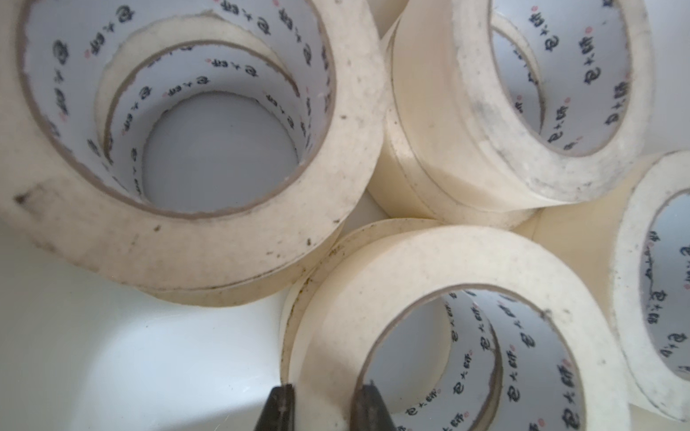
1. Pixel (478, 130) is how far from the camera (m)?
about 0.107 m
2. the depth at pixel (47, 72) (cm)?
about 7.5 cm
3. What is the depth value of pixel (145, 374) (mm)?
about 130 mm
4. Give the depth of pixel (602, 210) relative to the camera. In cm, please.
about 13.7 cm
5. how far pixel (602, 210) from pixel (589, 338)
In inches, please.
about 2.3 in
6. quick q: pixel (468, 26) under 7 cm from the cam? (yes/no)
no
